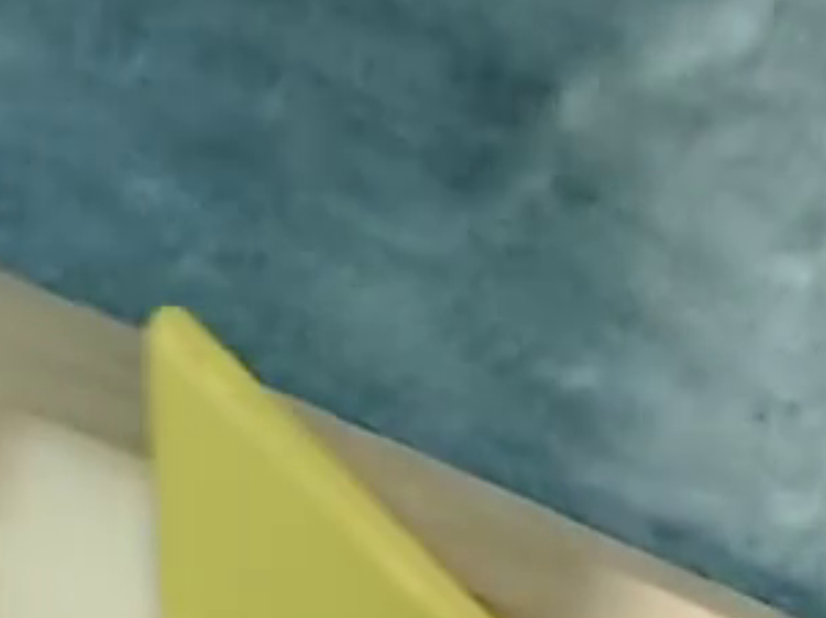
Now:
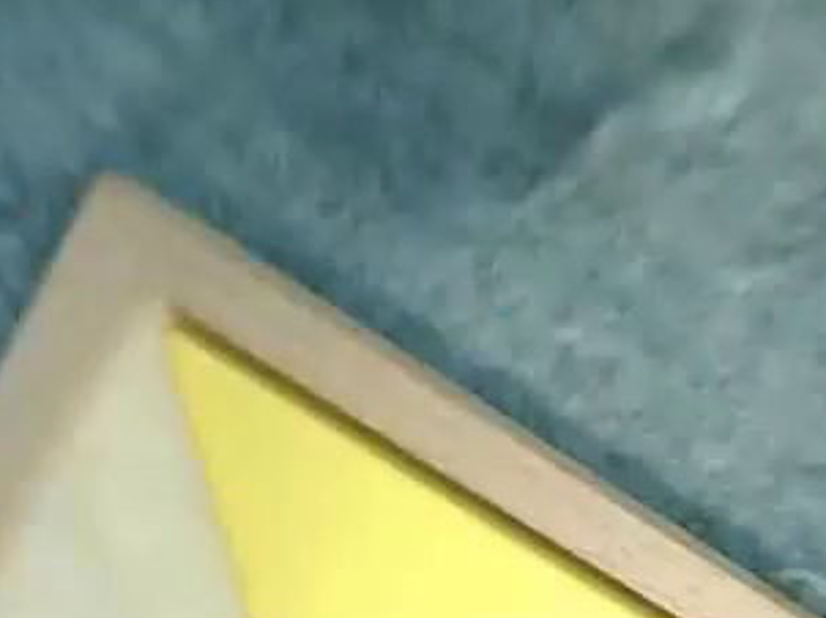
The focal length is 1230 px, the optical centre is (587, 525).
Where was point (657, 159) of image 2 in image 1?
[661, 121]
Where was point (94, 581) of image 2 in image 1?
out of view
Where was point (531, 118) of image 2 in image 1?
[476, 92]
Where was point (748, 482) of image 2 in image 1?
out of view
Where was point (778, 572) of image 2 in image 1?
out of view
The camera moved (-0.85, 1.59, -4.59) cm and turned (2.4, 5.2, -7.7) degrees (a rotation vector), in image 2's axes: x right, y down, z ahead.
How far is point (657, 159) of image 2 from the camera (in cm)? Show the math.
Same point in image 1: (661, 121)
Lens distortion: small
With the camera's turn undone = (661, 121) rotated by (-2.4, -5.2, 7.7) degrees = (599, 184)
Shift in x = 599 - 657 = -58 px
Pixels from centre = 599 - 587 = 12 px
Depth = (focal length * move right - pixels from centre * move ahead) / shift = (1230 * (-0.85) - 12 * (-4.59)) / (-58) = (-1045.5 - (-55.08)) / (-58) = -990.42 / (-58) = 17.1 cm
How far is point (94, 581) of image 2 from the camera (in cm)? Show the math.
Same point in image 1: out of view, so can't triangulate
Depth by eye ≈ 17.9 cm
